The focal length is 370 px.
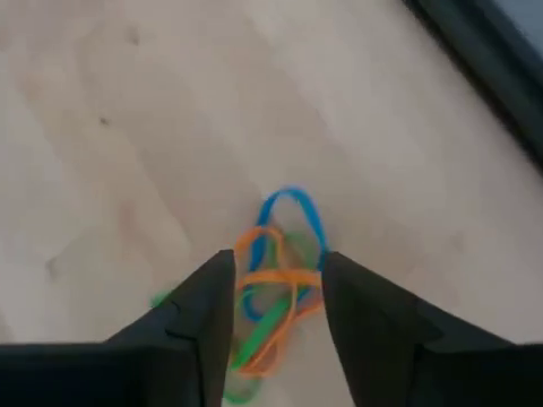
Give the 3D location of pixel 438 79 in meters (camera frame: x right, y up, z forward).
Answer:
(0.079, 0.059, 0.181)

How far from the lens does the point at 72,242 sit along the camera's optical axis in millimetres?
217

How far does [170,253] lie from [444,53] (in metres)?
0.173

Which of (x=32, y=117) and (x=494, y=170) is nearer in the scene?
(x=494, y=170)

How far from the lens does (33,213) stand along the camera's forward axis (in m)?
0.223

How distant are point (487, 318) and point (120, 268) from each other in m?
0.192

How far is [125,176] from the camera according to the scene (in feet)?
0.692

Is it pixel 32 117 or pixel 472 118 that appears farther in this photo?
pixel 32 117

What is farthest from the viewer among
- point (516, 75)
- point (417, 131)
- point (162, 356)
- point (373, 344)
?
point (417, 131)

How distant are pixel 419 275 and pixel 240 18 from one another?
0.163 m

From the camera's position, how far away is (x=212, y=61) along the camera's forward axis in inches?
7.97

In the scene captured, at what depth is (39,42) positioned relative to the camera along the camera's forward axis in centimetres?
22.5

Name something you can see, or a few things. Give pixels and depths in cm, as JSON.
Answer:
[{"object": "black frame rail", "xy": [515, 103], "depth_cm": 16.1}]

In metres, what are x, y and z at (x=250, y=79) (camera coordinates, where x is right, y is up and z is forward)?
(-0.012, 0.067, 0.198)

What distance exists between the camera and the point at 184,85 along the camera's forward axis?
205mm

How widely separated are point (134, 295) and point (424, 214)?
16.4 cm

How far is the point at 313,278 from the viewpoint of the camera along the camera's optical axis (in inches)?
7.15

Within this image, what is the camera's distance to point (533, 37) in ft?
0.566
